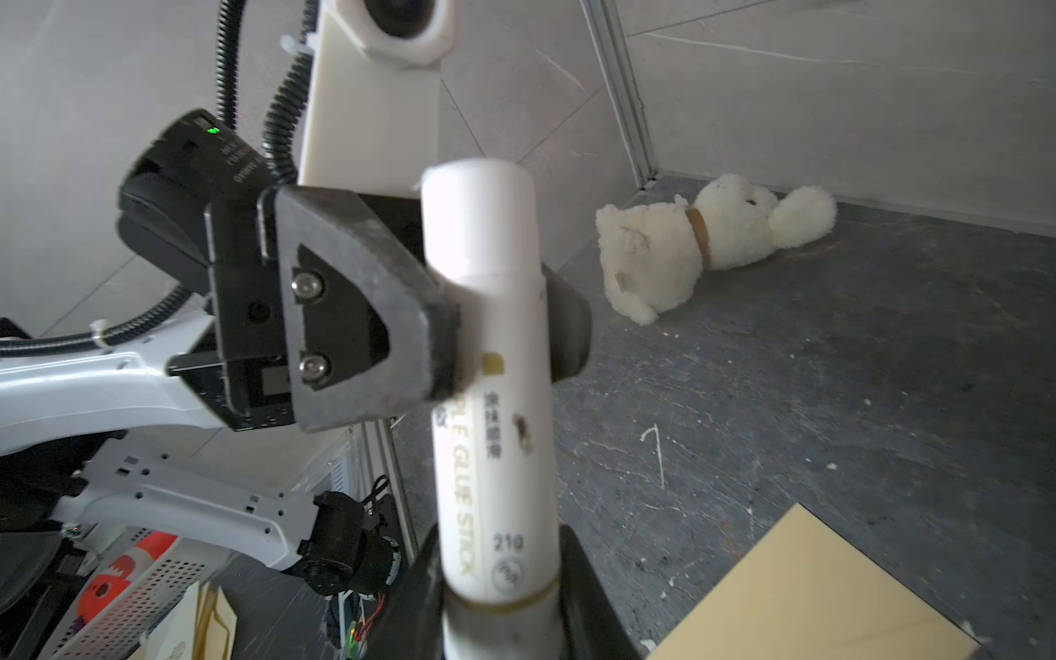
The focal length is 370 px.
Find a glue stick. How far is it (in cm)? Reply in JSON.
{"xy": [493, 424], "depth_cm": 6.4}
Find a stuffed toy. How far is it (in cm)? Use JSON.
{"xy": [661, 241], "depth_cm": 47.2}
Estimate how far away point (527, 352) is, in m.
0.066
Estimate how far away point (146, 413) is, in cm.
23.5
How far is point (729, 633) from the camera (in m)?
0.295
